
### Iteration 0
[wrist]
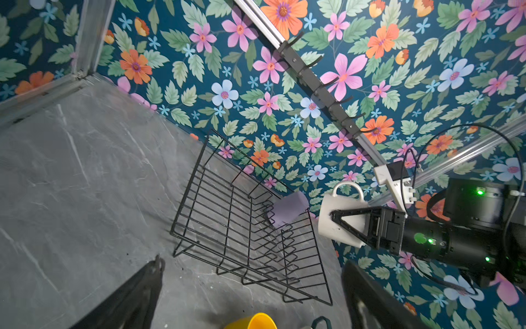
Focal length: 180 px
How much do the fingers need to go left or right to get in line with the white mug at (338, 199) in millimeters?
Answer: 166 mm to the right

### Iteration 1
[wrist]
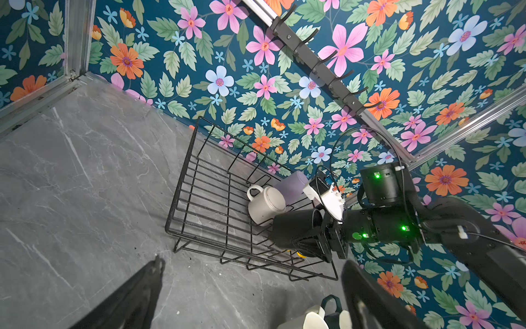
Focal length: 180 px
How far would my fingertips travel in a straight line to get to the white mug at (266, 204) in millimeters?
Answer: approximately 406 mm
